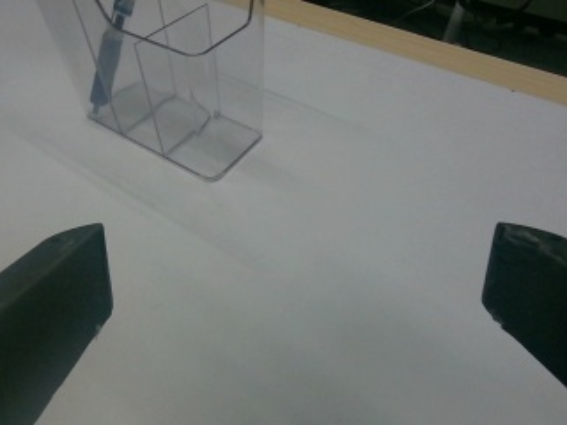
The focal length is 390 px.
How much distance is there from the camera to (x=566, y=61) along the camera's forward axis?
1569mm

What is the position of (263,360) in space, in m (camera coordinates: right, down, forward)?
(-0.009, 0.067, 0.174)

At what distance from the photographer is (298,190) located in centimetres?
24.0

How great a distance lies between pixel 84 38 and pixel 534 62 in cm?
179.8

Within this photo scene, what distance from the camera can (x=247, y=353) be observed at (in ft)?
0.57

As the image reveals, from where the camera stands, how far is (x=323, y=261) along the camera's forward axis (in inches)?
8.22

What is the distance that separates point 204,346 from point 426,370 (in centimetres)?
10.0

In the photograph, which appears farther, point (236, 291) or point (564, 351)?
point (236, 291)

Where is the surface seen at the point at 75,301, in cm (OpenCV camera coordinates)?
(-4.0, 1.7, 7.2)

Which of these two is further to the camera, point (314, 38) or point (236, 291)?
point (314, 38)

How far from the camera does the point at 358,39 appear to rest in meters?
0.41

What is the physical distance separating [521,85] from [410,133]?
16.4cm

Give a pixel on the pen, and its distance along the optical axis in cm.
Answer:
[108,54], 21.0 cm

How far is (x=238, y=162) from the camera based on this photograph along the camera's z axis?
10.01 inches

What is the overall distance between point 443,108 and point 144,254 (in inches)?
9.47

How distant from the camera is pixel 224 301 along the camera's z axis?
19.1 cm

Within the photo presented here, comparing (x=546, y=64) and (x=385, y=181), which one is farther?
(x=546, y=64)

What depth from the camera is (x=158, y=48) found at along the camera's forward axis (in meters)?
0.18
